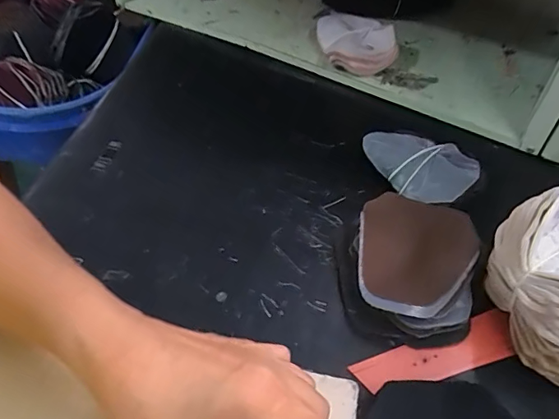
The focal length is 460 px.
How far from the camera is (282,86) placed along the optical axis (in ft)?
1.802

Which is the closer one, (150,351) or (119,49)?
(150,351)

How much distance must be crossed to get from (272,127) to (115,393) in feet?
1.148

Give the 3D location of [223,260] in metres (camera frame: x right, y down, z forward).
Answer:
(-0.045, 0.041, 0.370)

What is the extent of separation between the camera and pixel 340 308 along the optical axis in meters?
0.344

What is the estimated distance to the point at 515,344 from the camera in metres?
0.322

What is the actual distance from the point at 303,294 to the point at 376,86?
0.276 m

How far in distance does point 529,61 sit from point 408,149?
0.905 ft

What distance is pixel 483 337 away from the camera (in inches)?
12.94

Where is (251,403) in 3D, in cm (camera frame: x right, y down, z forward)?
(-1.3, 8.7, 20.6)

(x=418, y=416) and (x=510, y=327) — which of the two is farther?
(x=510, y=327)

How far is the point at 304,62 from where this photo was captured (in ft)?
1.774

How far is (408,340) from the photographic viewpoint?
1.066 feet

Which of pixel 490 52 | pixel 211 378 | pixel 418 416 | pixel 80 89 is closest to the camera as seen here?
pixel 211 378

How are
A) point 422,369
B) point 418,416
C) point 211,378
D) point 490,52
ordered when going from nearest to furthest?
point 211,378
point 418,416
point 422,369
point 490,52

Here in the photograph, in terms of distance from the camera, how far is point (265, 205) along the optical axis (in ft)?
1.358

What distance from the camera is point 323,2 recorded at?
0.634m

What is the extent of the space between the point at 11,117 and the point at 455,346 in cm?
54.1

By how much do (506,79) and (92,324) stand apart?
0.520 m

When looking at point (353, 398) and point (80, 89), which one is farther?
point (80, 89)

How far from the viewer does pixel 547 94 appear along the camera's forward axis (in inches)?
16.89

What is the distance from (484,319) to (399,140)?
178mm

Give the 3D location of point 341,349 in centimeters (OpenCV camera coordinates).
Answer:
(4.4, 9.9, 32.4)
